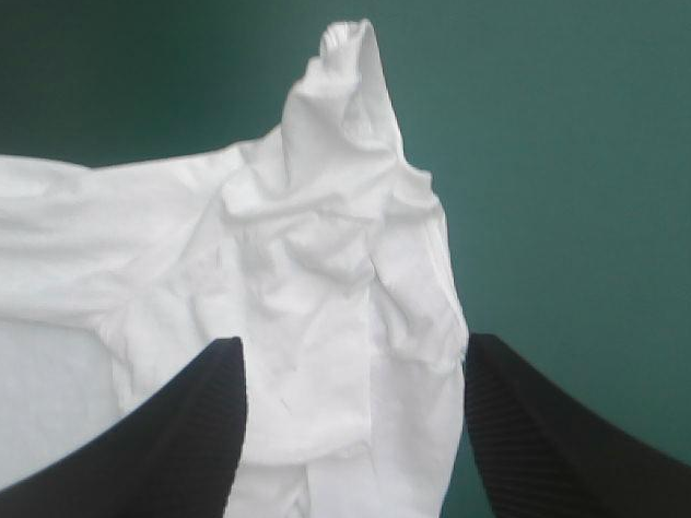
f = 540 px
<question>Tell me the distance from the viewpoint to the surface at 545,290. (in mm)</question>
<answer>Around 345 mm.</answer>
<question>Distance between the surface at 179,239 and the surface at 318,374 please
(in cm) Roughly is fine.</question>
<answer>Around 13 cm.</answer>
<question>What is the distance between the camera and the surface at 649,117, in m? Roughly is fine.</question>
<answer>Around 0.35 m.</answer>
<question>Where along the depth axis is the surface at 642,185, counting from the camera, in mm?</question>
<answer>Around 346 mm.</answer>
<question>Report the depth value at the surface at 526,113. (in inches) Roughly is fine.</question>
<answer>Around 14 in.</answer>
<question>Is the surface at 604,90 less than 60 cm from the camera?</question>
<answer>Yes.</answer>
